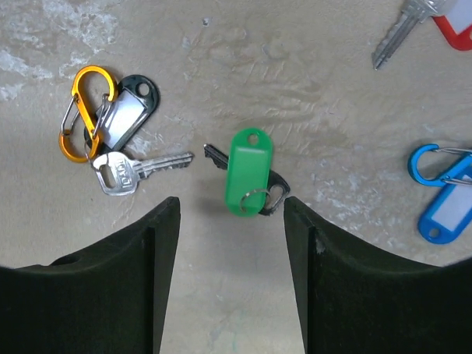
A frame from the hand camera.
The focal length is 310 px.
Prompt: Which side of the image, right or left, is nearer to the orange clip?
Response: left

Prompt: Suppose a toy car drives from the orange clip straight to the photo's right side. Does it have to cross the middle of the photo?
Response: yes

